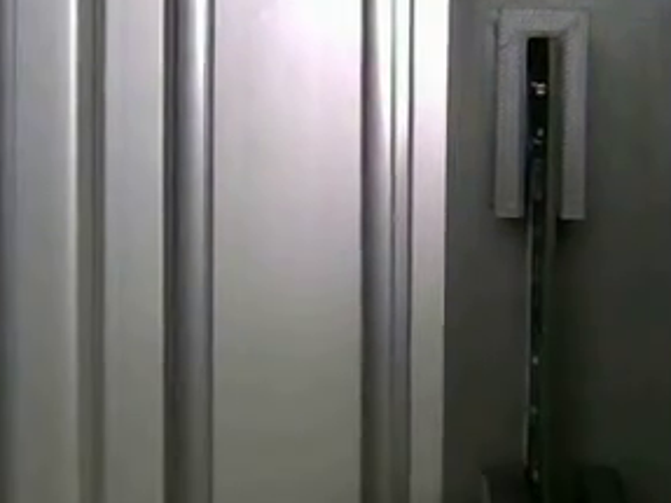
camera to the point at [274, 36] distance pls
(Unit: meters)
0.185 meters.
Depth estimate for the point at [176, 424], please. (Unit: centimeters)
20.0 centimeters.
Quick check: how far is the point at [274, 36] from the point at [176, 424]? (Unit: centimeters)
8.2 centimeters.
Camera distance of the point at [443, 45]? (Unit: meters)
0.178 meters.
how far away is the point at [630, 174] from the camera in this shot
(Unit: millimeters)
167 millimeters.
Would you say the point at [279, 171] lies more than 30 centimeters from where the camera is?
Nope.
